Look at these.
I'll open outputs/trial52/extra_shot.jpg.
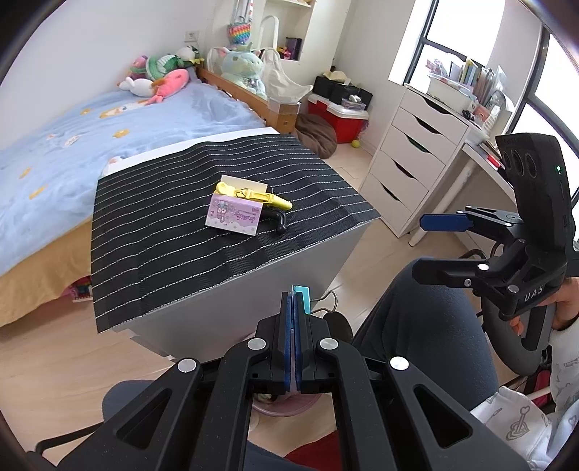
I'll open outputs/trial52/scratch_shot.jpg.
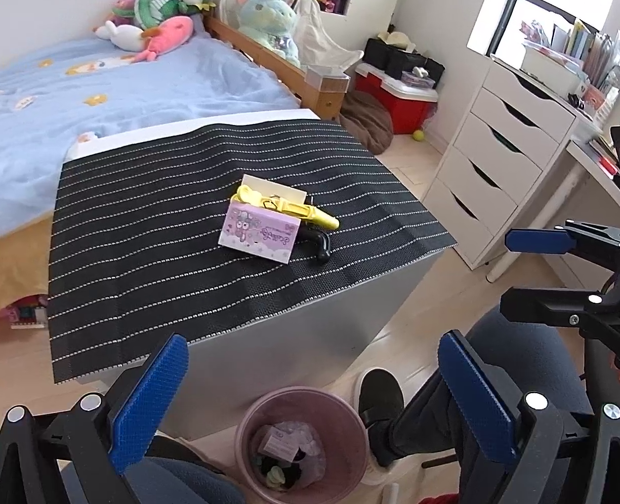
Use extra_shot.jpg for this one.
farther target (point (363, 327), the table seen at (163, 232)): point (363, 327)
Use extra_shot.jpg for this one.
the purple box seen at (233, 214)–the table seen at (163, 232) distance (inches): 3.8
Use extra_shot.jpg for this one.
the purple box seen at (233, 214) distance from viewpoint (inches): 10.2
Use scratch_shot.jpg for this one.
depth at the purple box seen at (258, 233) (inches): 10.5
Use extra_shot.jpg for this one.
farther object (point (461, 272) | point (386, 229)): point (386, 229)
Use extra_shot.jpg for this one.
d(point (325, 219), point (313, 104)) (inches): 61.8
